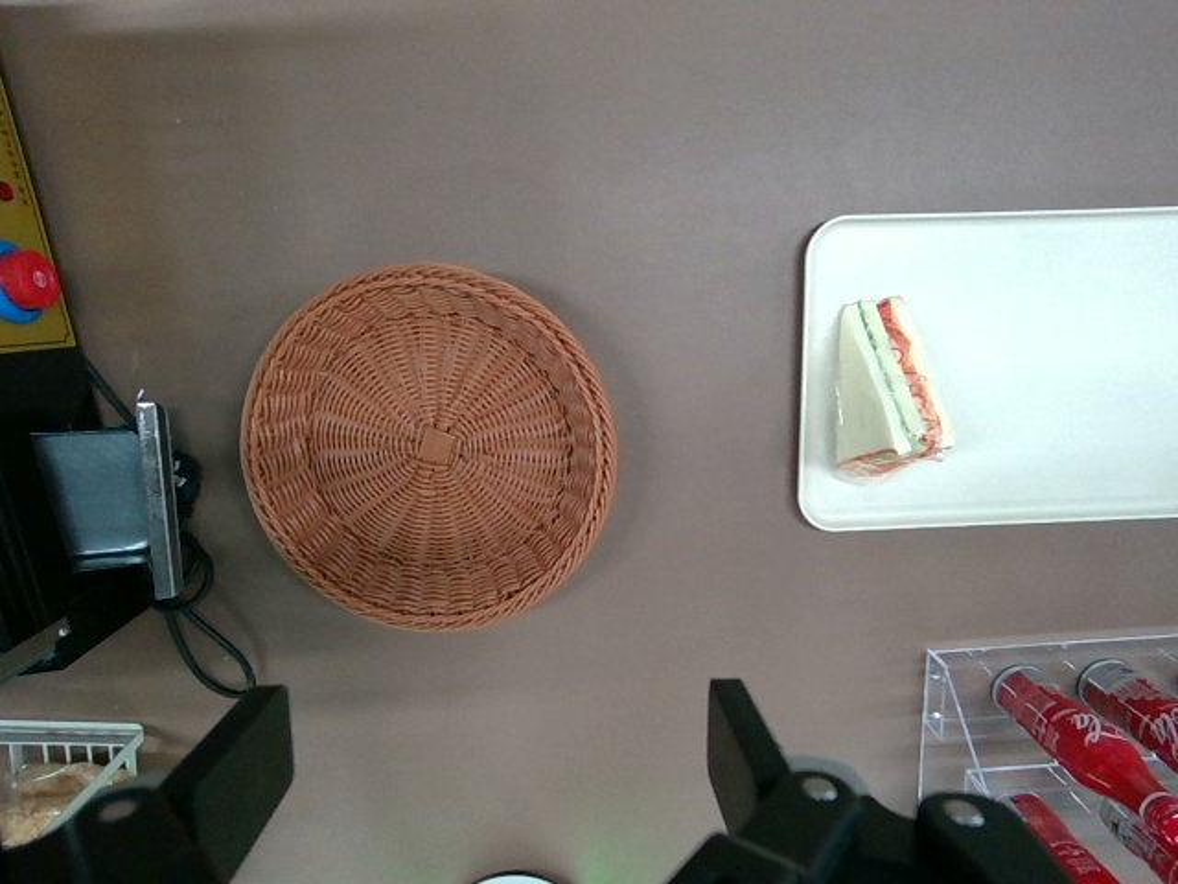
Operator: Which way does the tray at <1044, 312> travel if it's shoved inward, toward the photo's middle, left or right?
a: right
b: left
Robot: b: left
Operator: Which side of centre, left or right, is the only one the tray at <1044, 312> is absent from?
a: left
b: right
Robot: a: left
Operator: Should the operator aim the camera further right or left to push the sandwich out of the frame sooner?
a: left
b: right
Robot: a: left
